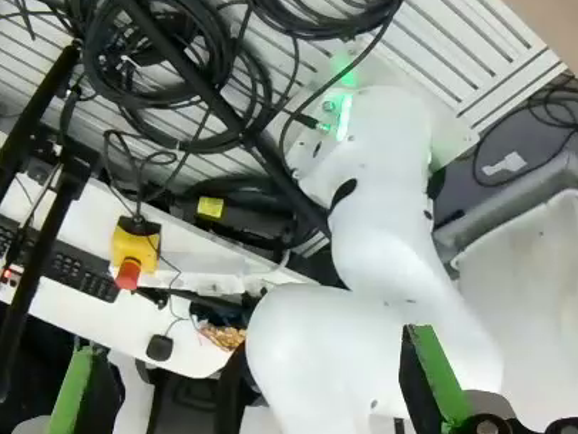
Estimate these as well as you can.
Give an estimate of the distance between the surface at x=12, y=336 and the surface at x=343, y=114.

Around 20.7 inches.

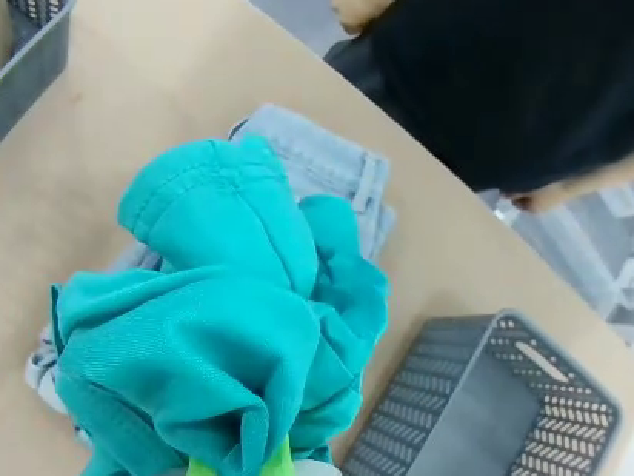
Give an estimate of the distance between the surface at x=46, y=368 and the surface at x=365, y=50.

Around 20.9 inches.

